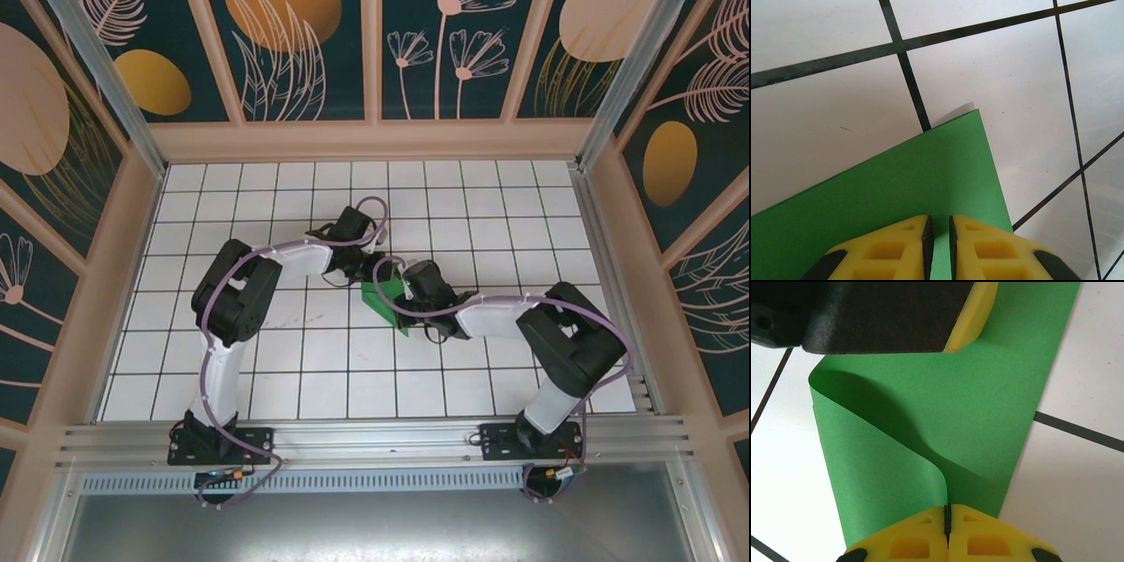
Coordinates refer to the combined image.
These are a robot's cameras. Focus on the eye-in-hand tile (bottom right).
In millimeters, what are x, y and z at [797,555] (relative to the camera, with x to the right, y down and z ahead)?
(-62, 59, 116)

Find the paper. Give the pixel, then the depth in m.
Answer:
(956, 401), 0.111 m

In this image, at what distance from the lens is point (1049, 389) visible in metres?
0.102

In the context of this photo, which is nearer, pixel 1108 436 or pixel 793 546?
pixel 1108 436

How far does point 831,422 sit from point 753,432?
5.1cm

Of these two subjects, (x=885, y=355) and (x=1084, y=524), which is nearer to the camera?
(x=1084, y=524)

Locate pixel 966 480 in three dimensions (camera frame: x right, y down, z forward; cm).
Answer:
(1.2, 2.3, 10.4)

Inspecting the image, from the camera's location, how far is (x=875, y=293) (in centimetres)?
6.0

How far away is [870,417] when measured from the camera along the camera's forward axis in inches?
4.69

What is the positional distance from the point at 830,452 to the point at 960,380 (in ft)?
0.211

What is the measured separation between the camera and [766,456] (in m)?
0.130

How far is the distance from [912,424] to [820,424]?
4.2 centimetres

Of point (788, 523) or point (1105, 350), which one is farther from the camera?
point (788, 523)

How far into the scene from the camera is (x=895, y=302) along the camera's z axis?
2.49 inches

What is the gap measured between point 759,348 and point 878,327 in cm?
11.6

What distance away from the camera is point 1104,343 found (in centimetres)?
10.0

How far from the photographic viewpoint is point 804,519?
0.118m

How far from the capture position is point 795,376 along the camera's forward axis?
0.135 meters
